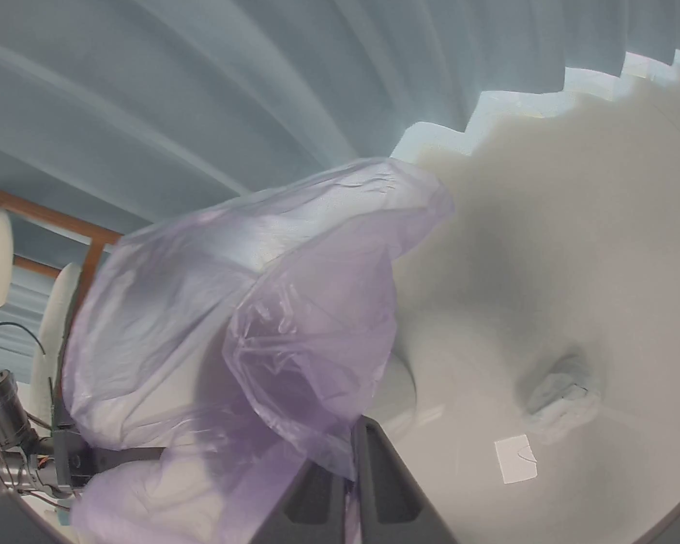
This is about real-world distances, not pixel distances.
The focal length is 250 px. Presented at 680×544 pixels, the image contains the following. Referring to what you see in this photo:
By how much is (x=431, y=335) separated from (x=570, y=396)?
7.88 inches

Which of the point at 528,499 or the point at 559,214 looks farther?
the point at 559,214

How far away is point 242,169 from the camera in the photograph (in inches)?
16.54

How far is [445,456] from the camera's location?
27.0cm

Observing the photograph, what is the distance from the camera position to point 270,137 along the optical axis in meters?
0.420

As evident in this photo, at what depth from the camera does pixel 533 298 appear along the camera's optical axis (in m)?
0.275

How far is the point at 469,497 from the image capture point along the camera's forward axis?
0.749ft

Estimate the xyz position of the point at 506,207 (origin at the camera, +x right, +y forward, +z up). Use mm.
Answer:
(251, 330, 102)

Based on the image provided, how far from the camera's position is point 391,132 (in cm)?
43.6

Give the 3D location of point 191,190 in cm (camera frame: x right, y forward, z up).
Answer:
(-30.6, 47.1, 17.2)

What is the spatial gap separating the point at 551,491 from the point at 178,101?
73.2 cm

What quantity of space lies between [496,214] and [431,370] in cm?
25.4

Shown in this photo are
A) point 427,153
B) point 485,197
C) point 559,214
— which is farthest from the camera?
point 427,153

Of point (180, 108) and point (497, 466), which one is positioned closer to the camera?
point (497, 466)

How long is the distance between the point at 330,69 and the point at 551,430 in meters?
0.539

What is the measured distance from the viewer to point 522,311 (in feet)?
0.911

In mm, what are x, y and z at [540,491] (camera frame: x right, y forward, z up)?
(249, 182, -267)

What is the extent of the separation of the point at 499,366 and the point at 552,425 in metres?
0.101

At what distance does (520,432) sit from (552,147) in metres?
0.431

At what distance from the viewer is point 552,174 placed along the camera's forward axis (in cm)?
29.7

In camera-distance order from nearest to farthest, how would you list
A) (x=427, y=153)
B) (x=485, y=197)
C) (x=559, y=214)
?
(x=559, y=214) < (x=485, y=197) < (x=427, y=153)

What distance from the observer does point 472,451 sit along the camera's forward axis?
25.4 cm

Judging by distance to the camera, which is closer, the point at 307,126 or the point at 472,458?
the point at 472,458
